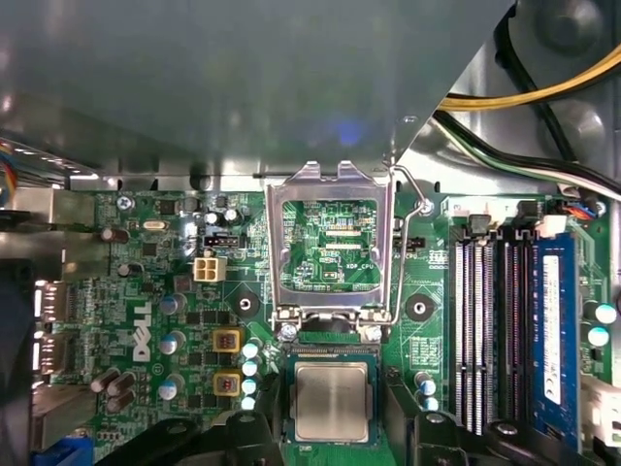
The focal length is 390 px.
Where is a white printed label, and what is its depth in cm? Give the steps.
Position in the image: (550, 261)
Edges: (551, 255), (552, 401)
Size in the image = sqrt((552 - 551)**2 + (401 - 255)**2) = 146 px
Real size ~ 5.3 cm
Distance = focal length * real size / size in the image = 390 * 5.3 / 146 = 14.2 cm
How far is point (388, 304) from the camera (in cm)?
16.0
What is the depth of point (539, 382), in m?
0.148
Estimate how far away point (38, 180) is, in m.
0.165
